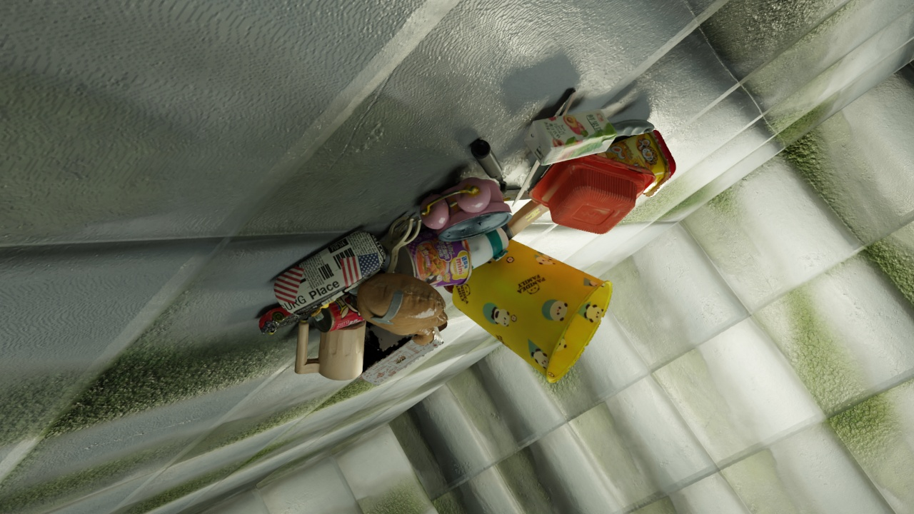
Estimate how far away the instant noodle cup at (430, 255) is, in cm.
106.6
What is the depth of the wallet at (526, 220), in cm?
128.8
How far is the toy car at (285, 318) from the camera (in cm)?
103.3
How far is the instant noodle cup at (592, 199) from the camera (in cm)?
117.2
